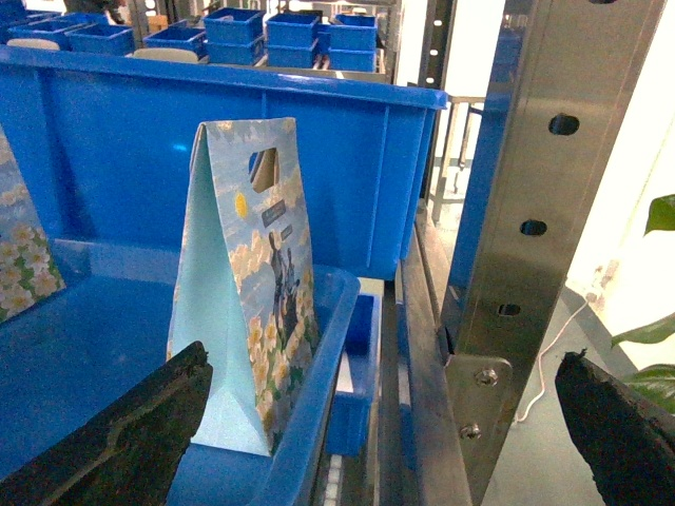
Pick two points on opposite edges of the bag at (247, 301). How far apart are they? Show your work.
Real span ≈ 17.0 cm
Edge pixels: (228, 448), (272, 119)
Apparent span = √((272 - 228)² + (448 - 119)²) = 332 px
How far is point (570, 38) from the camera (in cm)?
16.4
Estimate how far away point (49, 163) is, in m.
0.373
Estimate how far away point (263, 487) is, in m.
0.174
